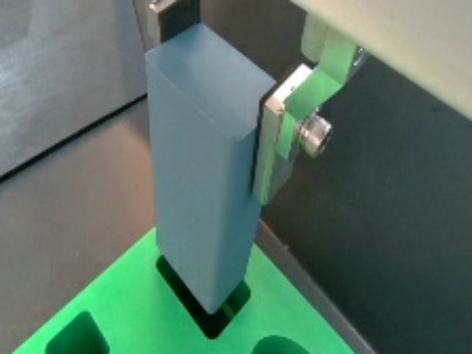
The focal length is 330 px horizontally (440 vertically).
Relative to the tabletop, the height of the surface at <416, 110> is 11 centimetres.
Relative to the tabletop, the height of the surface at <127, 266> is 5 centimetres.
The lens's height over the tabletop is 22 centimetres.
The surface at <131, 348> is 5 centimetres above the tabletop.
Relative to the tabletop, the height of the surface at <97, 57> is 3 centimetres.
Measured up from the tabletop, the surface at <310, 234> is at 2 centimetres.
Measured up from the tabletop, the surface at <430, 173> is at 9 centimetres.
